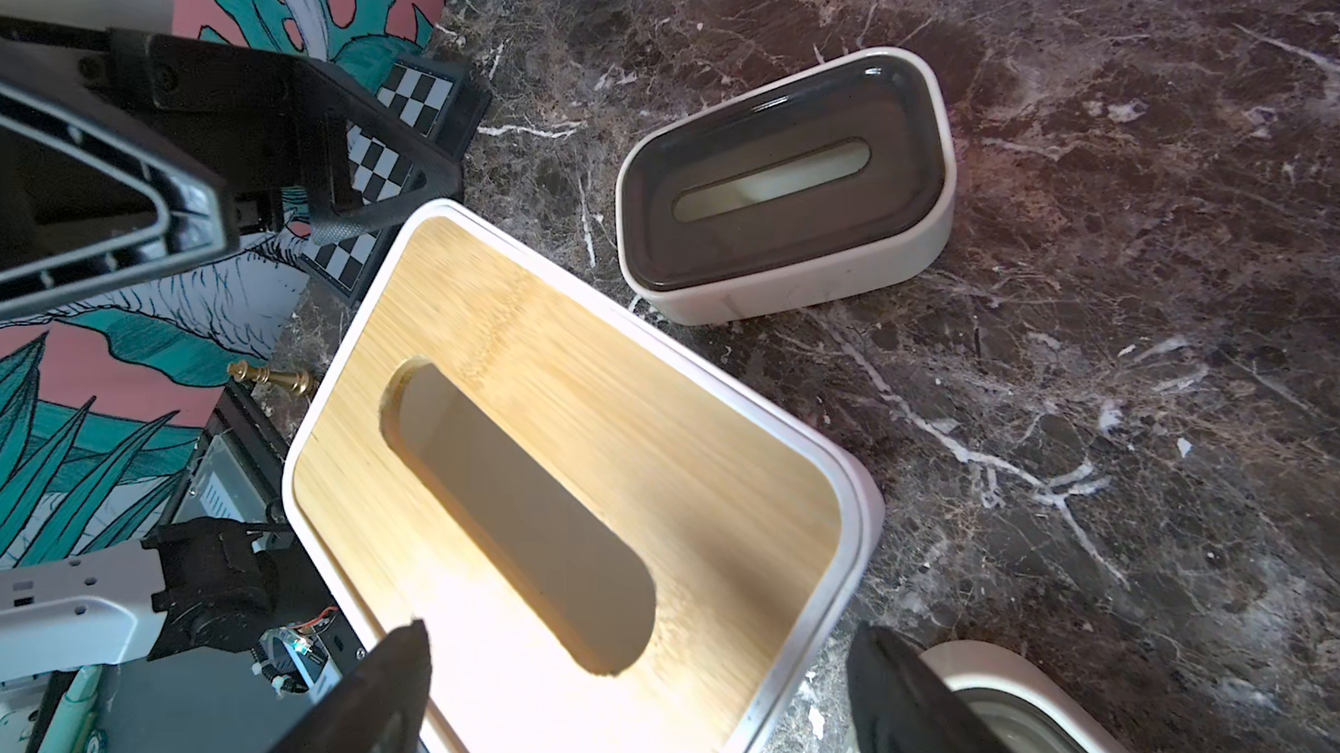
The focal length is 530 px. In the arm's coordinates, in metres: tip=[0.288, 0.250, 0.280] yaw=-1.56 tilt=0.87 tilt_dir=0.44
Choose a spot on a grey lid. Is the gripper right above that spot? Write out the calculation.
Grey lid: at (863, 101)
Spot straight below the gripper: (695, 625)
Error right in the picture ~ 0.053 m
Error up in the picture ~ 0.240 m
Picture right, in the arm's axes = (cos(yaw), sin(yaw)) = (cos(-1.56), sin(-1.56)) = (0.011, -1.000)
Picture up, in the arm's axes = (-sin(yaw), cos(yaw)) = (1.000, 0.011)
Move = error right * picture right + error up * picture up = 0.053 * (0.011, -1.000) + 0.240 * (1.000, 0.011) = (0.241, -0.050) m
Target = tip + move = (0.288, 0.250) + (0.241, -0.050) = (0.529, 0.200) m
Length of the move = sqrt(0.241**2 + (-0.050)**2) = 0.246 m
Lined up (within 0.02 m)? 0.246 >= 0.02, so no
